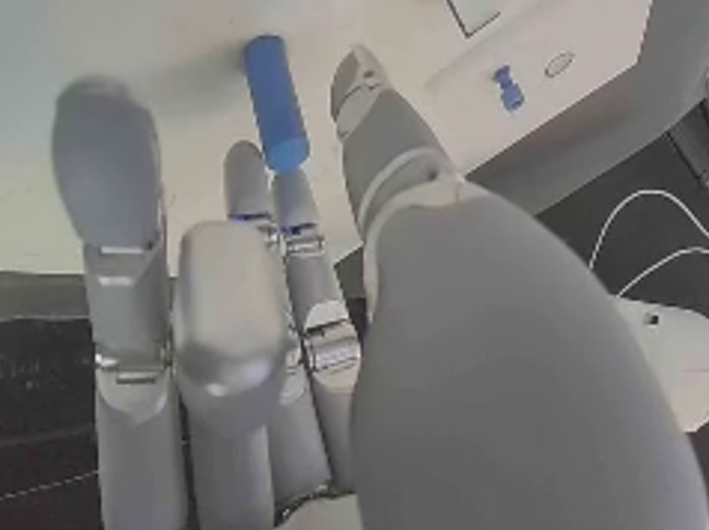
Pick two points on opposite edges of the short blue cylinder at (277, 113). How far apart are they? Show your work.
True size ≈ 4.7 cm
Edges: (259, 37), (291, 170)
Apparent size = sqrt((291 - 259)^2 + (170 - 37)^2) = 137 px
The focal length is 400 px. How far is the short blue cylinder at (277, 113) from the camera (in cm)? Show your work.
Distance from the camera = focal length * true size / apparent size = 400 * 4.7 / 137 = 13.7 cm
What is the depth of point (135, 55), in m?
0.12
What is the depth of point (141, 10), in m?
0.11
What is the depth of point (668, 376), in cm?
32.8
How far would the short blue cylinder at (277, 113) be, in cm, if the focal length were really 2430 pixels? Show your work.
Distance from the camera = focal length * true size / apparent size = 2430 * 4.7 / 137 = 83.4 cm
